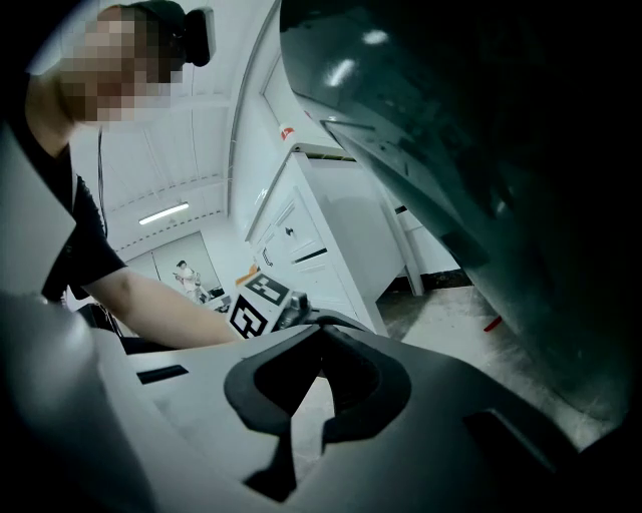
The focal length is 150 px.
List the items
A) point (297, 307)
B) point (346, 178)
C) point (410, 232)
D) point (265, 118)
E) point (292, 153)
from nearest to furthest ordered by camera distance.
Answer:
point (297, 307) → point (292, 153) → point (346, 178) → point (410, 232) → point (265, 118)

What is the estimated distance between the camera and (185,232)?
3972 millimetres

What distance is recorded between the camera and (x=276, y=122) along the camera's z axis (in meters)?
1.353

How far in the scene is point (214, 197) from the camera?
3.732 m

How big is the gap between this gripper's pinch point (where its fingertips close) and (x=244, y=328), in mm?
116

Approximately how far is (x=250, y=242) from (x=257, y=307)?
1.163m

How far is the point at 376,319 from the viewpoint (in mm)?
470

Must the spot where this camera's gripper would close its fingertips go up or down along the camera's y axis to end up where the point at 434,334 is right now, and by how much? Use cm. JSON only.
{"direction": "down", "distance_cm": 23.9}

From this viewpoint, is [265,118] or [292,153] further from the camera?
[265,118]

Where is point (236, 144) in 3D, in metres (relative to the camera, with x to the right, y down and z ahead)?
(-1.488, -1.917, 2.099)

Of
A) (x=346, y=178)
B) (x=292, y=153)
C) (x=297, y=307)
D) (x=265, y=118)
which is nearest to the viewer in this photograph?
(x=297, y=307)

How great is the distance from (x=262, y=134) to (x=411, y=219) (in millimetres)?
1755

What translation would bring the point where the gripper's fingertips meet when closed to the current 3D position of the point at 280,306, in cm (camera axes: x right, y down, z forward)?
(-4.5, 1.2, 7.5)

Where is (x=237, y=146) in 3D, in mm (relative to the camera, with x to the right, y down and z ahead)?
(-1457, -1865, 2098)

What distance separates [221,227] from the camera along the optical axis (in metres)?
4.564

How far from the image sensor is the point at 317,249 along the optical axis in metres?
0.514

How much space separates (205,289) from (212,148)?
4095 millimetres

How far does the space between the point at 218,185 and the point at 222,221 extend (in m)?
1.740

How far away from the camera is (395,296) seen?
848 mm

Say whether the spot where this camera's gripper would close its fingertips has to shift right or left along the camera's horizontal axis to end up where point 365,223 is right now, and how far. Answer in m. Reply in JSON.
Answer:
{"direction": "right", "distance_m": 0.183}

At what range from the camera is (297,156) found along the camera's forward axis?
42.3 centimetres

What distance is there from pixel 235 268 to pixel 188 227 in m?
2.136

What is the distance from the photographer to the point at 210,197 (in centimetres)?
362.3

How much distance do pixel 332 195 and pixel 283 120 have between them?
1506mm

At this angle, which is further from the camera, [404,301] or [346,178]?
[404,301]

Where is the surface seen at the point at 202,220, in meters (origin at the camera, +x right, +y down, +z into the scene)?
(-4.032, -1.137, 4.292)

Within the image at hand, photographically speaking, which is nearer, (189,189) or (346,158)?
(346,158)
